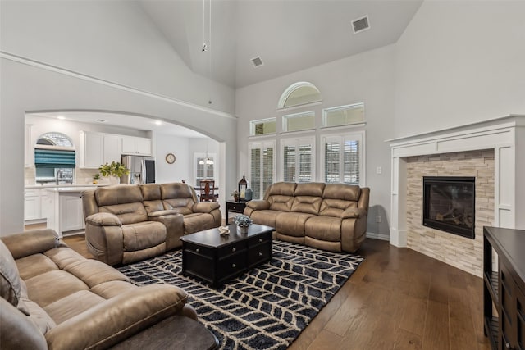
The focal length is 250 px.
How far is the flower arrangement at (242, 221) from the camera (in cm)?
322.9
